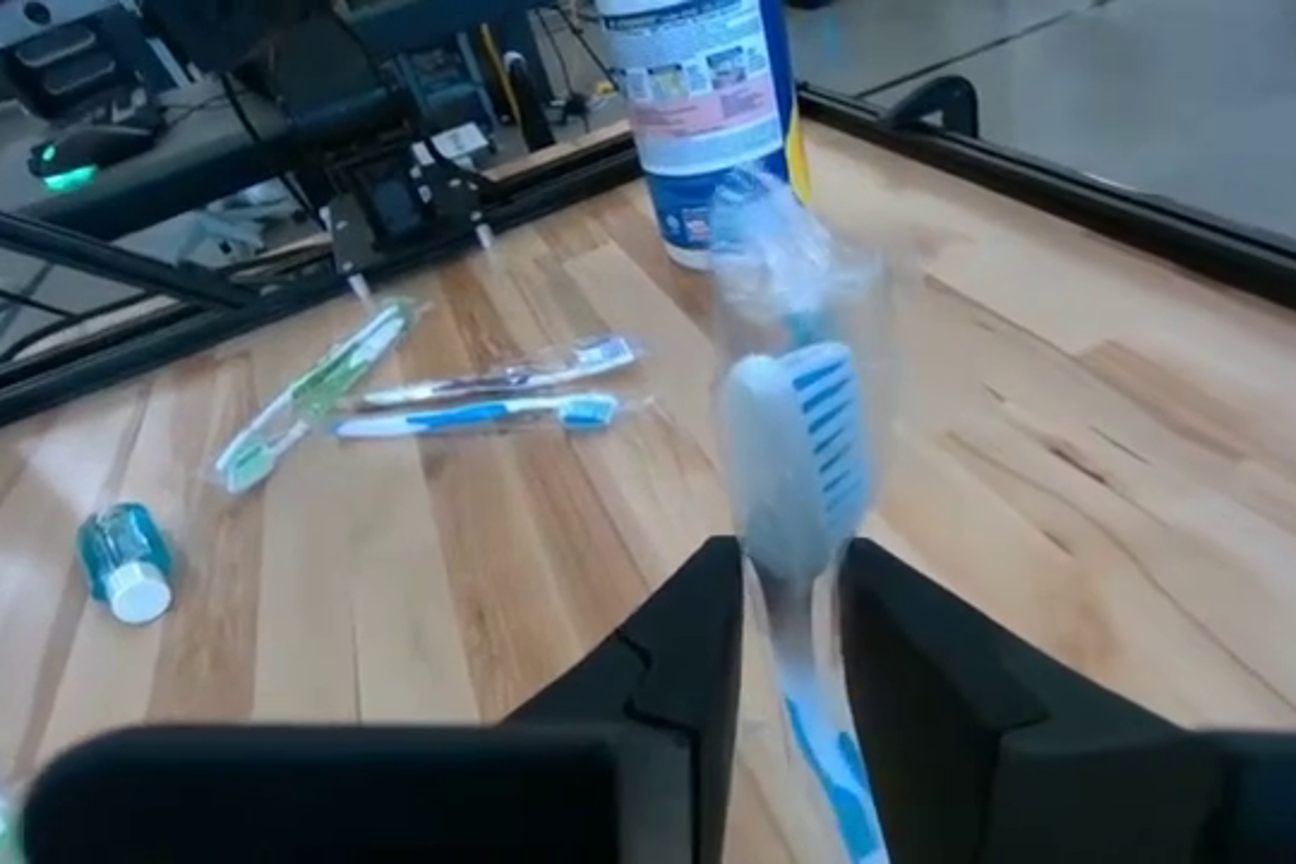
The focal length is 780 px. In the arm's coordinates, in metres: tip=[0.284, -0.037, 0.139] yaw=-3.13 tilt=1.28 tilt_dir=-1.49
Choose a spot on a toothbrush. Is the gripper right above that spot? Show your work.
Toothbrush: pixel (584, 411)
Going straight down, the gripper lands at: (790, 567)
Offset right in the picture ≈ -0.120 m
Offset up in the picture ≈ 0.267 m
Picture right, in the arm's axes = (cos(yaw), sin(yaw)) = (cos(-3.13), sin(-3.13)) = (-1.000, -0.012)
Picture up, in the arm's axes = (-sin(yaw), cos(yaw)) = (0.012, -1.000)
Move = offset right × picture right + offset up × picture up = -0.120 × (-1.000, -0.012) + 0.267 × (0.012, -1.000) = (0.123, -0.266) m
New position = tip + move = (0.284, -0.037) + (0.123, -0.266) = (0.407, -0.303) m
Distance to move = √(0.123² + (-0.266)²) = 0.293 m
Lined up (within 0.02 m)? 0.293 ≥ 0.02, so no
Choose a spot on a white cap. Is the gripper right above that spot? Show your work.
White cap: pixel (135, 584)
Going straight down, the gripper lands at: (790, 567)
Offset right in the picture ≈ -0.326 m
Offset up in the picture ≈ 0.171 m, after correcting for the viewing angle (in raw pixels, the point is below the landing spot)
Picture right, in the arm's axes = (cos(yaw), sin(yaw)) = (cos(-3.13), sin(-3.13)) = (-1.000, -0.012)
Picture up, in the arm's axes = (-sin(yaw), cos(yaw)) = (0.012, -1.000)
Move = offset right × picture right + offset up × picture up = -0.326 × (-1.000, -0.012) + 0.171 × (0.012, -1.000) = (0.328, -0.167) m
New position = tip + move = (0.284, -0.037) + (0.328, -0.167) = (0.612, -0.204) m
Distance to move = √(0.328² + (-0.167)²) = 0.368 m
Lined up (within 0.02 m)? 0.368 ≥ 0.02, so no
